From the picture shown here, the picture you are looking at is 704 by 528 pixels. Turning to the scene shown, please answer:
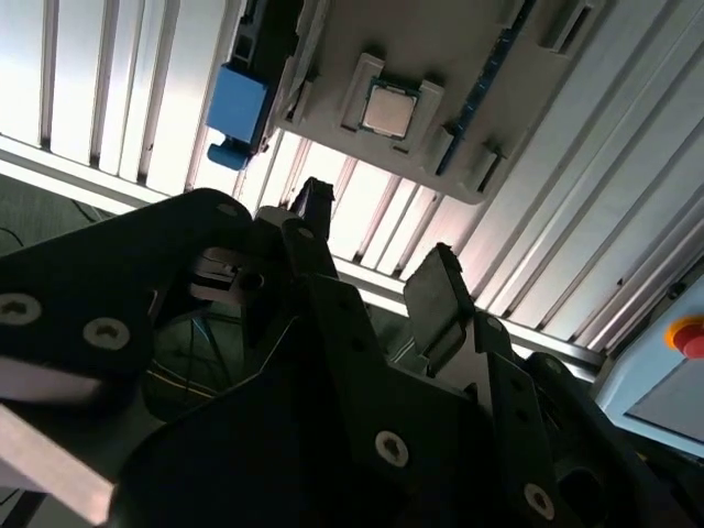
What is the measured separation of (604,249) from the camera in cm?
39.2

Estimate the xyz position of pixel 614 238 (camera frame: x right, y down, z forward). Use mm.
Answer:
(236, -21, 386)

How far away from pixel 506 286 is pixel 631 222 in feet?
0.391

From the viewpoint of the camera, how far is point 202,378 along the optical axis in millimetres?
1597

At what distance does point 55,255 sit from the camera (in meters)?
0.072

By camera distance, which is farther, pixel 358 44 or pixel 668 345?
pixel 668 345

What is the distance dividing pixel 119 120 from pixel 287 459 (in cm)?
36.3

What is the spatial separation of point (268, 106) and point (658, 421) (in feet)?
1.643

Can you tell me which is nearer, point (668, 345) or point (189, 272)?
point (189, 272)

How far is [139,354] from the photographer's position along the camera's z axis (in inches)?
2.55

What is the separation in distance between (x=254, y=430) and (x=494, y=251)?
36.4 centimetres

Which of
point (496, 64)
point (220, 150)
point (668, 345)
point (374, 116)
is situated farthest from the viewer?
point (668, 345)

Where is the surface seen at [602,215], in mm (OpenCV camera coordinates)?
(218, -41, 375)

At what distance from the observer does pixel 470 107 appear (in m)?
0.312

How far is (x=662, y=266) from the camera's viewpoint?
39.9 cm

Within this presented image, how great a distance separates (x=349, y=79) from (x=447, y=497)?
0.303 metres

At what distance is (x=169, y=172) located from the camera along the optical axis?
1.206 feet

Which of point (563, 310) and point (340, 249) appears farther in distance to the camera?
point (563, 310)

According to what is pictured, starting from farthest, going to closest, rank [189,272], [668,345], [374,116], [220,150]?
1. [668,345]
2. [374,116]
3. [220,150]
4. [189,272]

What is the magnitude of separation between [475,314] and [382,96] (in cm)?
23.2

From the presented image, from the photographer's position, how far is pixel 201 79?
0.330m

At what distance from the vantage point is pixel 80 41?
1.042 ft

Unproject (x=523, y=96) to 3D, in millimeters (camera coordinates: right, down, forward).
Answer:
(129, -124, 323)
